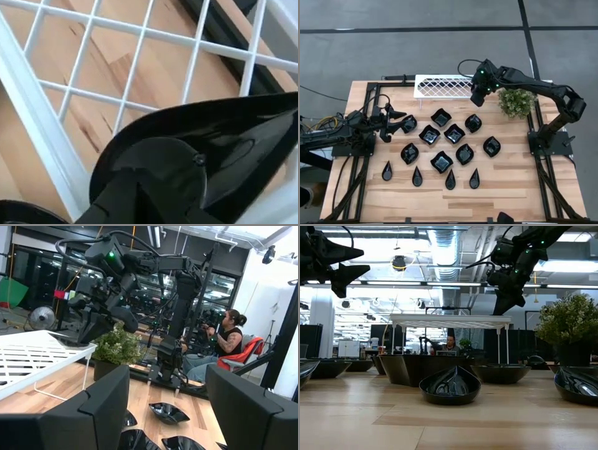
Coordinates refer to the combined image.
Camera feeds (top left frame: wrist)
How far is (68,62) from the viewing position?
283 mm

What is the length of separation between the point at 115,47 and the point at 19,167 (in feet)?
0.488

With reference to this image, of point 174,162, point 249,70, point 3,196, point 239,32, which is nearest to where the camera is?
point 174,162

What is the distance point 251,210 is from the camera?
0.116 meters

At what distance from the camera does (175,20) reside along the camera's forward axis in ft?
1.001

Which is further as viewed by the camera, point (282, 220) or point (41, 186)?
point (41, 186)

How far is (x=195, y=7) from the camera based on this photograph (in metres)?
0.298

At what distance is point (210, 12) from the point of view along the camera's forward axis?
11.42 inches

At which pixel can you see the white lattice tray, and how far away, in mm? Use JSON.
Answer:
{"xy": [26, 101], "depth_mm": 115}

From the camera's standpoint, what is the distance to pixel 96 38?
29.2cm

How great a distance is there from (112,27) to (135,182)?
7.8cm

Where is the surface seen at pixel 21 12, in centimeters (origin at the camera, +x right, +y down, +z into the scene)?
(-13.0, -10.3, 28.9)

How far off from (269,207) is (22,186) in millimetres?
212

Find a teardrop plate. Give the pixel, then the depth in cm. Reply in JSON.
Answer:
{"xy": [213, 150], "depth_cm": 10.8}

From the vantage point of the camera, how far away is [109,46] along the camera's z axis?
292 millimetres

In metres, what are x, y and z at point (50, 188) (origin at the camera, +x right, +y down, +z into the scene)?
(-0.090, 0.070, 0.254)

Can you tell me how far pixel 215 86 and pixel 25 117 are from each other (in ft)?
0.701

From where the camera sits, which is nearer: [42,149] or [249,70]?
[42,149]

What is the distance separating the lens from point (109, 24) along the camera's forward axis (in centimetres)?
13.6
